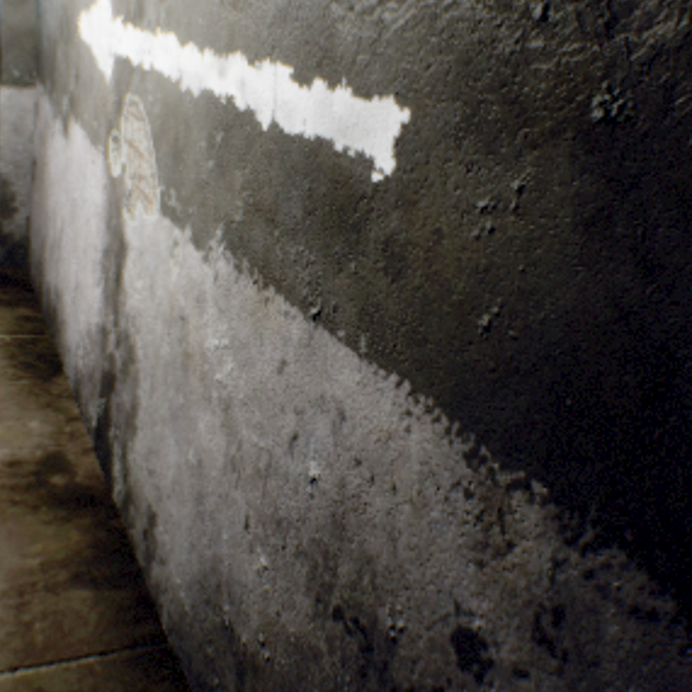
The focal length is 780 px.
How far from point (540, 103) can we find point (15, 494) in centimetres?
273

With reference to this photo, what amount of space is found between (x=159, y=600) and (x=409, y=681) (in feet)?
4.60

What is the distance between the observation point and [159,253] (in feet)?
8.82

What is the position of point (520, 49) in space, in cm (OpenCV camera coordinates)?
(26, -45, 116)

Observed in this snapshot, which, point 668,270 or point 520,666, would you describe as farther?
point 520,666

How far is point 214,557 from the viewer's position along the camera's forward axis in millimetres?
2287

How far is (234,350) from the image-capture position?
2123 millimetres

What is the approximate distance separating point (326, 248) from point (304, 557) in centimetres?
73

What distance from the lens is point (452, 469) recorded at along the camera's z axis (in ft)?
4.62

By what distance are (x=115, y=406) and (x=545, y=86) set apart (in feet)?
8.30

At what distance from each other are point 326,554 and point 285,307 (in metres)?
0.58

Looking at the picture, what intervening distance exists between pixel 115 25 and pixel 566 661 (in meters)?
2.89

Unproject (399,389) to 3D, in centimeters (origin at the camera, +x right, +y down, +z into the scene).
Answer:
(10, 8, 152)

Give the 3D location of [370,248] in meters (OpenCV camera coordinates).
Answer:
(0.05, -0.20, 1.56)

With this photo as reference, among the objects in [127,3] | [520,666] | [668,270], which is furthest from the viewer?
[127,3]

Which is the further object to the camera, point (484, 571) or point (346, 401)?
point (346, 401)

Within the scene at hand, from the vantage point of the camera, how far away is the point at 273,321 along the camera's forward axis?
1.93 m

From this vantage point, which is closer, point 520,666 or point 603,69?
point 603,69

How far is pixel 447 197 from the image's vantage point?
1347 mm

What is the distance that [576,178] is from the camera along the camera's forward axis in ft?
3.64

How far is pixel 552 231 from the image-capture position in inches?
45.8

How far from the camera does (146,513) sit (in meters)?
2.83

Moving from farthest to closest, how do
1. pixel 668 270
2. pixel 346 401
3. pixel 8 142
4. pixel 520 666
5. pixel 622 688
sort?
1. pixel 8 142
2. pixel 346 401
3. pixel 520 666
4. pixel 622 688
5. pixel 668 270
